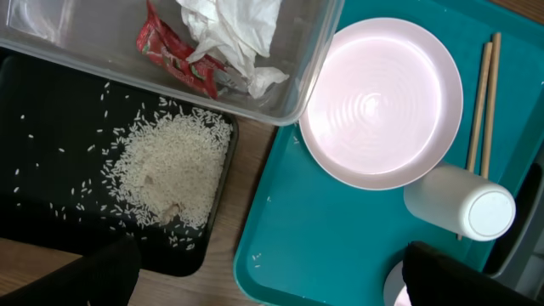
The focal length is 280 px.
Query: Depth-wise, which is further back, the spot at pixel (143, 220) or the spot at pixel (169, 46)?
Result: The spot at pixel (143, 220).
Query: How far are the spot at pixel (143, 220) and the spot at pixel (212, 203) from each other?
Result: 8.3cm.
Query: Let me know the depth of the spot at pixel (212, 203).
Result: 31.9cm.
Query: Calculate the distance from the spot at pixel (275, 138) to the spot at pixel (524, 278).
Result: 32.1cm.
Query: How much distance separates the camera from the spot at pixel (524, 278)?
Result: 30.8cm.
